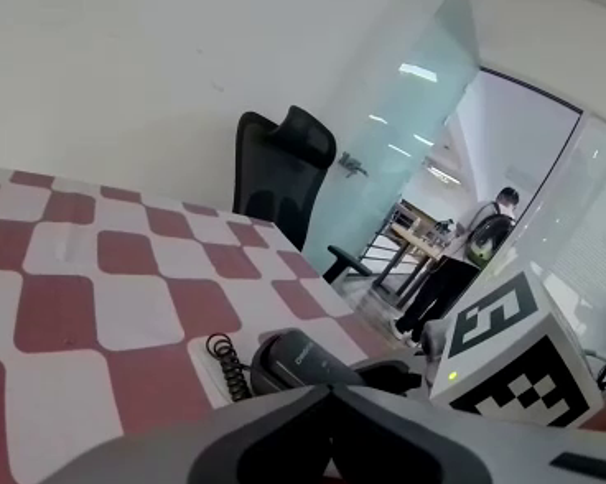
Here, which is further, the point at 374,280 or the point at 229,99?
the point at 374,280

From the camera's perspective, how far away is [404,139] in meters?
1.564

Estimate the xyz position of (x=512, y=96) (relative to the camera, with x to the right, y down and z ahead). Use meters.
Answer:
(1.755, -1.309, 1.563)

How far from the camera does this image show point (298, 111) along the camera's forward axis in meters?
0.917

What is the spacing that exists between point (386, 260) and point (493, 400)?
3.322 meters

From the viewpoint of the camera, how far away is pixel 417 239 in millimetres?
2596

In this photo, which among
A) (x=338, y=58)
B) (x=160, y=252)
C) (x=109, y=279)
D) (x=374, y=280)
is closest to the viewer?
(x=109, y=279)

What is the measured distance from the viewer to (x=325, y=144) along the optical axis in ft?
3.552

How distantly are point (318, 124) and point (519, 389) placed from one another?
1.114 meters

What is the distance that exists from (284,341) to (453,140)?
3.338 m

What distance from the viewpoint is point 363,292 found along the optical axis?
2.646m

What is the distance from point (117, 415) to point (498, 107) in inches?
119.29

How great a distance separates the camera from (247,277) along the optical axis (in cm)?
34.3

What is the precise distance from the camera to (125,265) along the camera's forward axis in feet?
0.788

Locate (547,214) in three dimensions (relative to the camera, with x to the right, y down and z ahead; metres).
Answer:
(1.639, -0.222, 1.235)

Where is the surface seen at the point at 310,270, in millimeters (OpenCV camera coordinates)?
(14, 54, 465)

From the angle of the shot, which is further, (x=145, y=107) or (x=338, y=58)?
(x=338, y=58)

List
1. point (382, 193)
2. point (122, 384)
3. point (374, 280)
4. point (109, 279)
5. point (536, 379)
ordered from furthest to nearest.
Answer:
point (374, 280)
point (382, 193)
point (109, 279)
point (122, 384)
point (536, 379)

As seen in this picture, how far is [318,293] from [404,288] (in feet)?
9.713

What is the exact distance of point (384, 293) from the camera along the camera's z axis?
112.92 inches

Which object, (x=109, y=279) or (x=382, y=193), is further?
(x=382, y=193)

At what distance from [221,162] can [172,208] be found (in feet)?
2.212

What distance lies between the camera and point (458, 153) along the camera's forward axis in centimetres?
264.6
